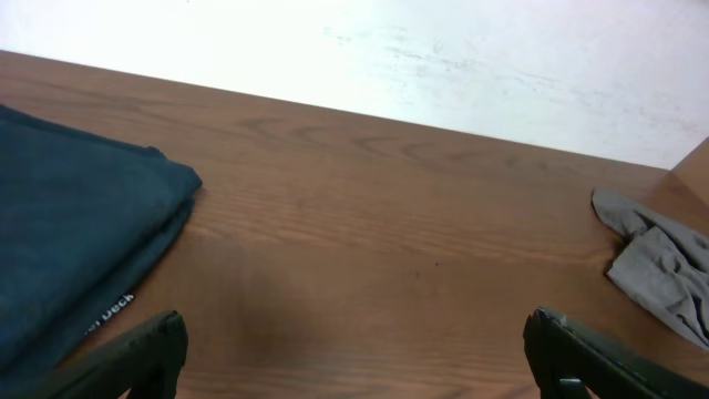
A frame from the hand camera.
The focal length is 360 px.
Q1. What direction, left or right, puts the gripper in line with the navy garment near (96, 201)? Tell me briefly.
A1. Should be left.

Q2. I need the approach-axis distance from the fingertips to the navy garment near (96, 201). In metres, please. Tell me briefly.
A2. Approximately 0.223 m.

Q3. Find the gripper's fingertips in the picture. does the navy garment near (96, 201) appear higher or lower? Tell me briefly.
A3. The navy garment near (96, 201) is higher in the picture.

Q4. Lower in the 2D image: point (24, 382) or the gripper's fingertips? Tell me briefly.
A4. In the 2D image, point (24, 382) appears lower than the gripper's fingertips.

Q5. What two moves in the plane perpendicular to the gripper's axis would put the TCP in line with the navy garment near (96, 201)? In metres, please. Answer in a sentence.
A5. Move the gripper 0.240 m left and 0.073 m down.

